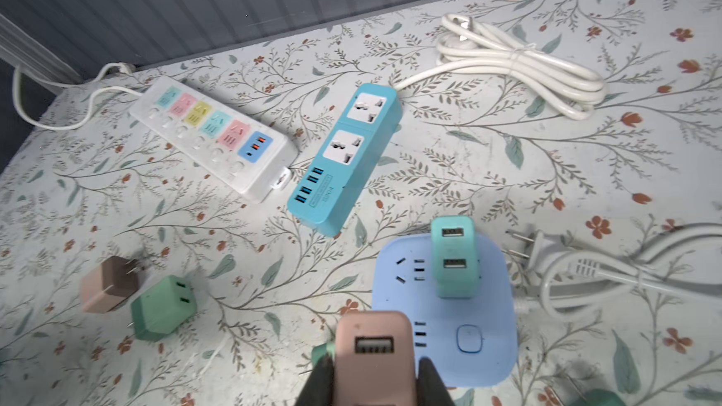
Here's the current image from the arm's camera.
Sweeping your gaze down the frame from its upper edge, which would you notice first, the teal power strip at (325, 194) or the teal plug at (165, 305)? the teal power strip
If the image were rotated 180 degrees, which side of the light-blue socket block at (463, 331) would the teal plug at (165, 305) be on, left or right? right
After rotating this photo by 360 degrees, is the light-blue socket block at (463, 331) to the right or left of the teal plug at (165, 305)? right
